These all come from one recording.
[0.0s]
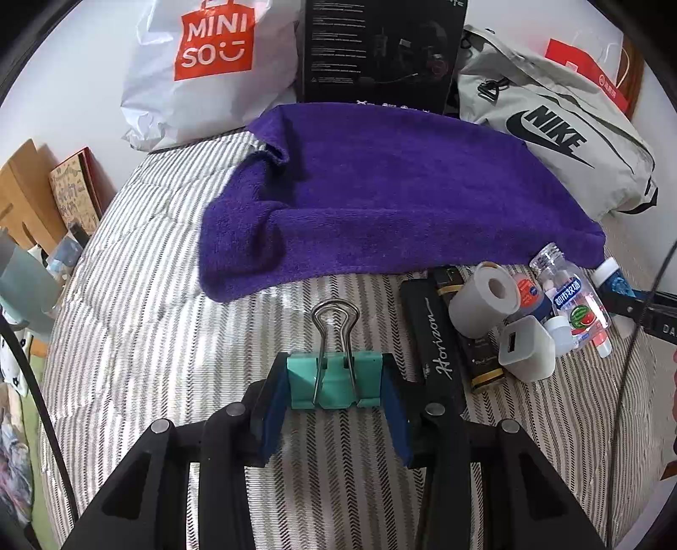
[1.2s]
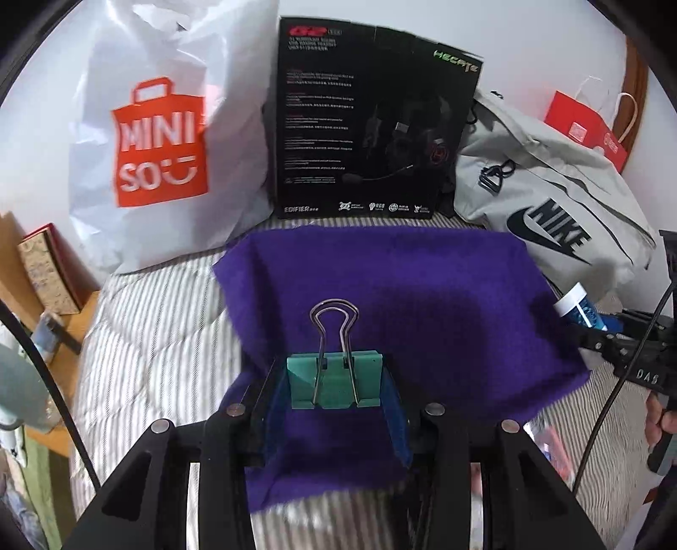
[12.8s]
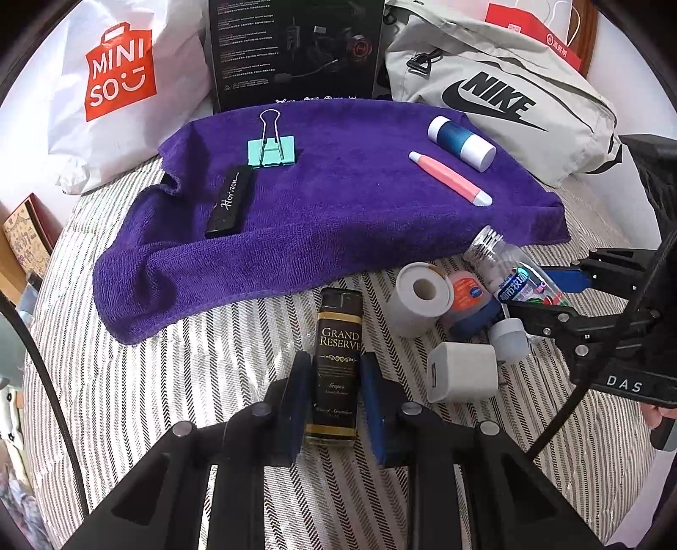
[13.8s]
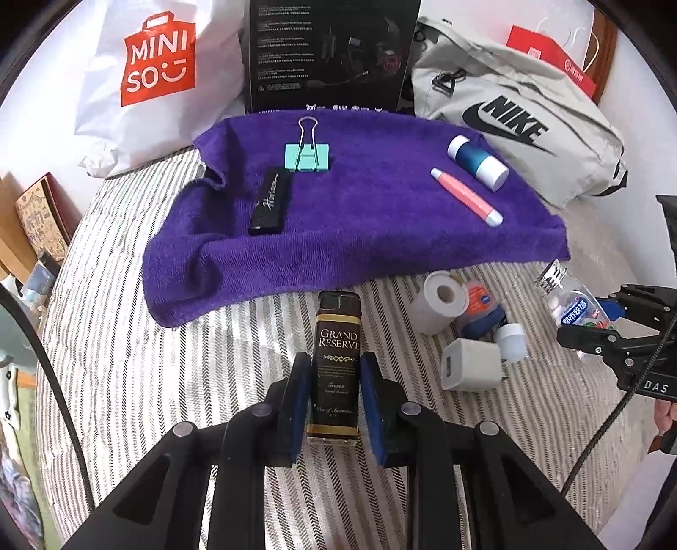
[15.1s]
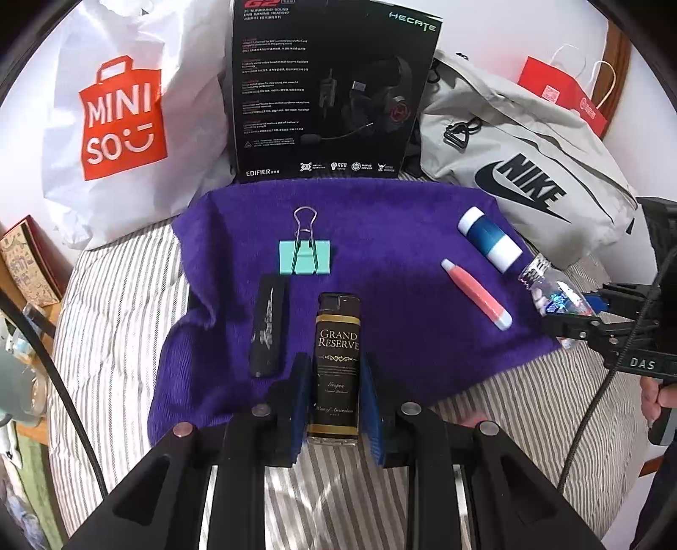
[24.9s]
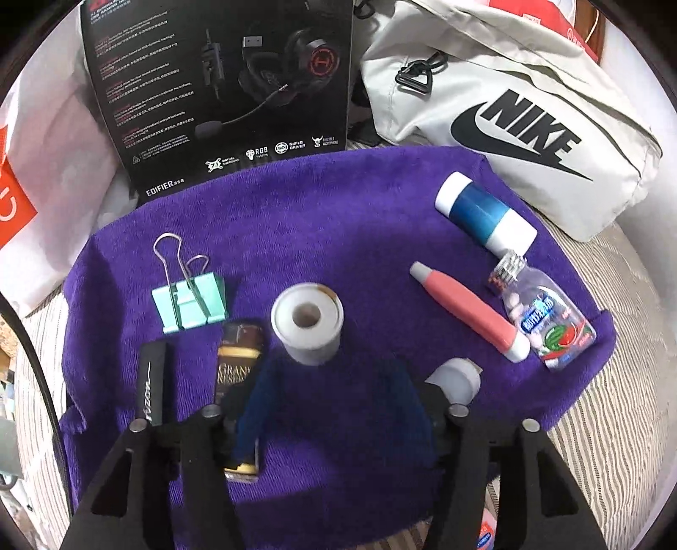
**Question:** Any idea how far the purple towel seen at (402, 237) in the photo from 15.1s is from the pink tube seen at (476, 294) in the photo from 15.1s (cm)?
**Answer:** approx. 9.3 cm

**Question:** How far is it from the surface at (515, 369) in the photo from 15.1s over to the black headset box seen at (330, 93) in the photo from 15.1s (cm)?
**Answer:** approx. 32.4 cm

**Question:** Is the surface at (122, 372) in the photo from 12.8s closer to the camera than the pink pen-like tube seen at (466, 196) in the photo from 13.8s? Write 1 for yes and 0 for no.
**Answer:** 1

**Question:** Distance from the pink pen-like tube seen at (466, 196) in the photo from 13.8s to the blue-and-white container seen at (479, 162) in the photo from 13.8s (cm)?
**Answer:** approx. 6.8 cm

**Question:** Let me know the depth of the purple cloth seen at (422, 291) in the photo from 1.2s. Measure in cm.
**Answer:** approx. 24.7 cm

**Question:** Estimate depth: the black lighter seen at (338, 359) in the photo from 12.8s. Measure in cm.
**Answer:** approx. 11.7 cm

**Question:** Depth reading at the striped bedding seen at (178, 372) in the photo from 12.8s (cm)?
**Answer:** approx. 11.7 cm

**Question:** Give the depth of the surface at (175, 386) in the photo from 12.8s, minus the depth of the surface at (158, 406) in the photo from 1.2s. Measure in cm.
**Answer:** -4.6 cm

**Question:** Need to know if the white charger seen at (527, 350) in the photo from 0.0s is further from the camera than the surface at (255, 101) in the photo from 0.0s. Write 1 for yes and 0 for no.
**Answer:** 0

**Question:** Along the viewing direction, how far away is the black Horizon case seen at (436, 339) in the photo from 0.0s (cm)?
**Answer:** approx. 12.4 cm

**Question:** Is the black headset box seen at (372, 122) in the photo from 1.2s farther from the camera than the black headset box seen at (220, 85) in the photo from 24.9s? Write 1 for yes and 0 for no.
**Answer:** 1

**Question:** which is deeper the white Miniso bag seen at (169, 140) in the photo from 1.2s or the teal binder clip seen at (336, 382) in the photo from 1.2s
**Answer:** the white Miniso bag

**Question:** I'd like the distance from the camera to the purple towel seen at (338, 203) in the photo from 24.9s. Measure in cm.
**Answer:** approx. 18.0 cm

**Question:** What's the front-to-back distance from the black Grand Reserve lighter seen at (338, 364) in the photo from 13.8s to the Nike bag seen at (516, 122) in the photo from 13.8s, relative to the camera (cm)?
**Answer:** approx. 11.0 cm

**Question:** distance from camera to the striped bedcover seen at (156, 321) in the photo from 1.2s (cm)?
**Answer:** approx. 20.3 cm

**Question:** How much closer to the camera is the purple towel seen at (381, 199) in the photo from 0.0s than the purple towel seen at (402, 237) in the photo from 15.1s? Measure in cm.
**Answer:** 6.4 cm

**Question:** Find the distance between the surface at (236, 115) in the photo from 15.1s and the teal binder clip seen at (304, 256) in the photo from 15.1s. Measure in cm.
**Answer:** approx. 16.9 cm

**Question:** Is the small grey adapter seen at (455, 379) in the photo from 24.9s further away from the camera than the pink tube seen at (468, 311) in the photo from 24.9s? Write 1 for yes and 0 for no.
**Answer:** 0

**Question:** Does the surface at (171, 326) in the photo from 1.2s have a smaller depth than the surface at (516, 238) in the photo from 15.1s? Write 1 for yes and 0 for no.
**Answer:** 1

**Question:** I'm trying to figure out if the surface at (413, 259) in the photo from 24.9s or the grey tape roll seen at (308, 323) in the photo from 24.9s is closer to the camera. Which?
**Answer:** the grey tape roll seen at (308, 323) in the photo from 24.9s

